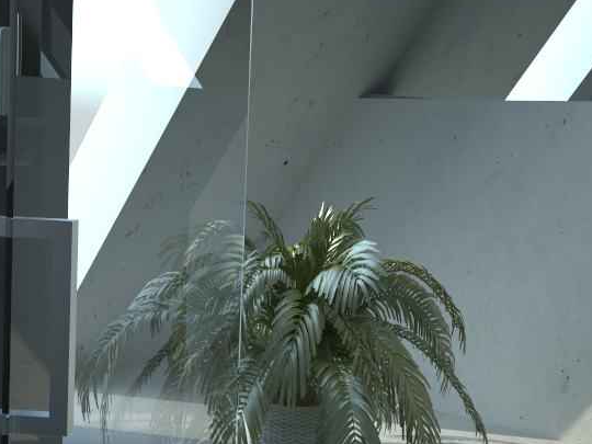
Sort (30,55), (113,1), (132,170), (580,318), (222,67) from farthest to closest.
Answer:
(580,318) > (222,67) > (132,170) > (113,1) > (30,55)

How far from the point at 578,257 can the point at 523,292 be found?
258 mm

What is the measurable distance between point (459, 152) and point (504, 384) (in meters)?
0.89

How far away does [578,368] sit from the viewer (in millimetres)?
3430

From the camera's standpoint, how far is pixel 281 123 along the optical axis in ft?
12.6

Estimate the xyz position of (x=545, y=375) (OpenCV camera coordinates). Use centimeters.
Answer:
(91, 56, 352)

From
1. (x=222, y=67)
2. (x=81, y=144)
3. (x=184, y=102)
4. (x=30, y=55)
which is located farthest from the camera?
(x=222, y=67)

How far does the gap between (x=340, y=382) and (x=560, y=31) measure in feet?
5.75

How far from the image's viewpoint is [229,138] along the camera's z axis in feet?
4.84

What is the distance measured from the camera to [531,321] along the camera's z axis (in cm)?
355

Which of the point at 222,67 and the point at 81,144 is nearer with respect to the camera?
the point at 81,144

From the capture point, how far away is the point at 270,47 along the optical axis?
346cm

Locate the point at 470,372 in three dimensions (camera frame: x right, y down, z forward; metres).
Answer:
(0.67, 0.58, 3.73)

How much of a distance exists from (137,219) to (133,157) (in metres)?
0.07

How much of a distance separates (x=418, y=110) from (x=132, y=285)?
2976mm

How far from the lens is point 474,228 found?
3.69 meters

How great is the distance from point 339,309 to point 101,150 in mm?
2176

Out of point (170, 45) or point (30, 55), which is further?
point (170, 45)

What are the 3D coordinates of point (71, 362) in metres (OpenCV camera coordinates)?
(-0.16, 0.10, 0.69)

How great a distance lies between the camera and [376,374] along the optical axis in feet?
8.41

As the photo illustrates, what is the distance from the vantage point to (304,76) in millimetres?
3698

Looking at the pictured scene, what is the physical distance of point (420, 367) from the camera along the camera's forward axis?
12.7ft

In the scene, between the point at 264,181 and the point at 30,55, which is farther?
the point at 264,181
